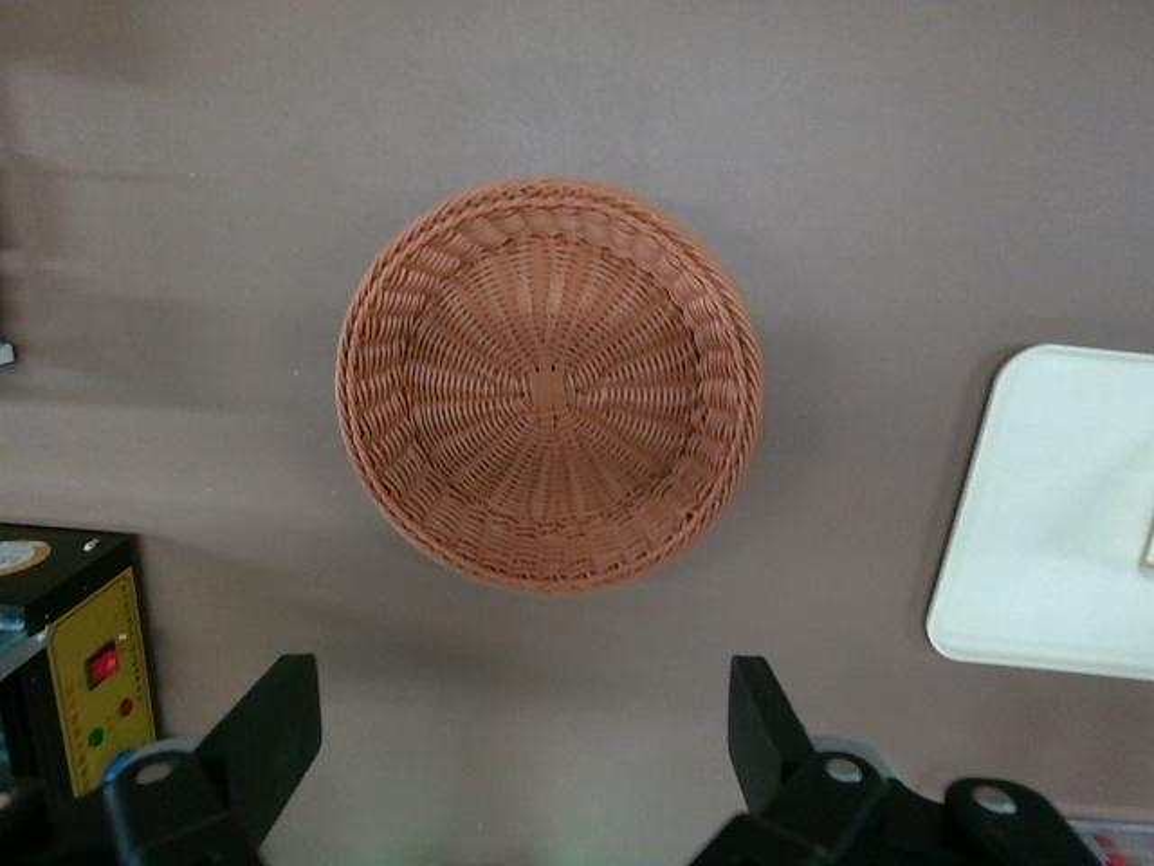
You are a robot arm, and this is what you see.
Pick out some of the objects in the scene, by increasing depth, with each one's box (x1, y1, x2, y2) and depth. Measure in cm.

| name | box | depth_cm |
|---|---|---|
| black and yellow box | [0, 523, 157, 799] | 51.6 |
| brown wicker basket | [337, 179, 763, 594] | 52.2 |
| white plastic tray | [927, 345, 1154, 680] | 56.2 |

